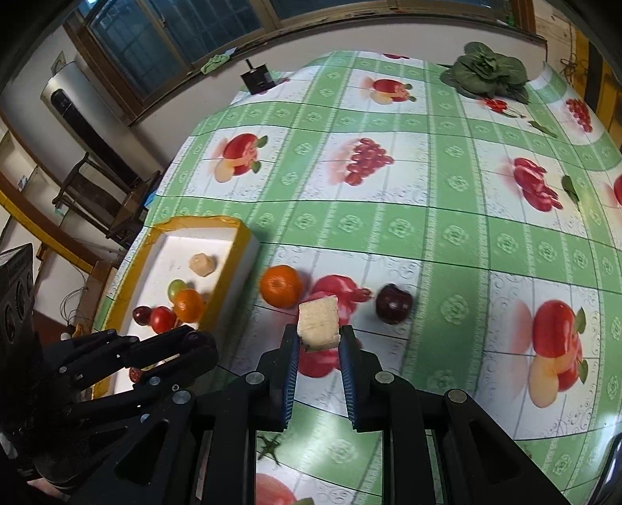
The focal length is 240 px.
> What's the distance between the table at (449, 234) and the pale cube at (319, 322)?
The distance is about 15.3 centimeters.
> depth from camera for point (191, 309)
It's about 21.4 centimeters away.
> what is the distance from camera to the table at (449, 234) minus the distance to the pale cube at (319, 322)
8.2 centimeters.
